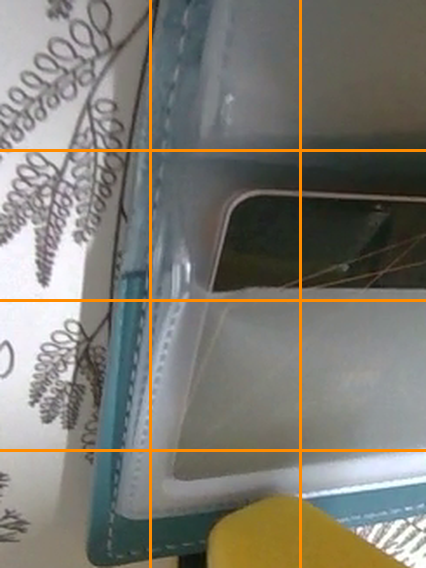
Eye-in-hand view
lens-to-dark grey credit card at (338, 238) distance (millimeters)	78
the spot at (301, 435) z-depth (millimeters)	109
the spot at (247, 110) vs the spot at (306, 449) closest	spot at (247, 110)
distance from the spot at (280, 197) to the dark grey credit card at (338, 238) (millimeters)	10
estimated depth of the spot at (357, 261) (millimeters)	81
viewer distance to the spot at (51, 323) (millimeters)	94
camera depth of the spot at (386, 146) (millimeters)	78
